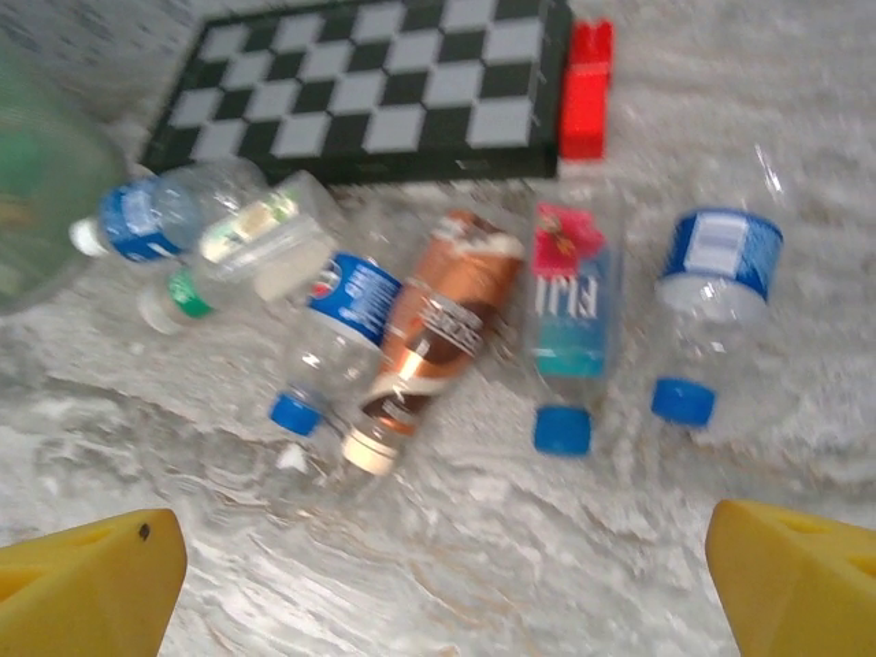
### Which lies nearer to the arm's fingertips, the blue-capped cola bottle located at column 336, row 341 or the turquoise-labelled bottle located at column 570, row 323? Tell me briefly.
That's the turquoise-labelled bottle.

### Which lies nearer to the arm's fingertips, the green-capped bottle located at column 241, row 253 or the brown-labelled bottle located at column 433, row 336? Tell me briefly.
That's the brown-labelled bottle.

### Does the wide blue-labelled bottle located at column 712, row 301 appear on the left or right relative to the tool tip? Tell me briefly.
Hmm, right.

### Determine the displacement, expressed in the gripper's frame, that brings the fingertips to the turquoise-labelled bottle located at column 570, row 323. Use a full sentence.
The gripper should go 2.7 inches right, 1.9 inches down and 7.5 inches forward.

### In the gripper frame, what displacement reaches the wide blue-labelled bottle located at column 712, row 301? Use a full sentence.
It's 5.5 inches right, 1.2 inches down and 7.1 inches forward in the gripper's frame.

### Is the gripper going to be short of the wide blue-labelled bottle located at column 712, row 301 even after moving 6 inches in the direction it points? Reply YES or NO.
YES

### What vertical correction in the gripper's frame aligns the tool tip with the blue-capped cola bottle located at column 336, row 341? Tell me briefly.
Move 2.9 inches down.

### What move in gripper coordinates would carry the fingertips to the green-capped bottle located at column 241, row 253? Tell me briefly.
You'd move 5.3 inches left, 1.5 inches down and 11.2 inches forward.

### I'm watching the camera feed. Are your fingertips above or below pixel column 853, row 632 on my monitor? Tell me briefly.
The fingertips appear above pixel column 853, row 632 in the 2D image.

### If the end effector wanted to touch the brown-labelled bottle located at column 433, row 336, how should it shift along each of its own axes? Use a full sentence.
Move the gripper 0.2 inches left, 2.4 inches down and 8.1 inches forward.

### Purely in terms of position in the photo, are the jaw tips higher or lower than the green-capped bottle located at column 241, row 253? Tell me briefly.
The jaw tips are lower in the photo.

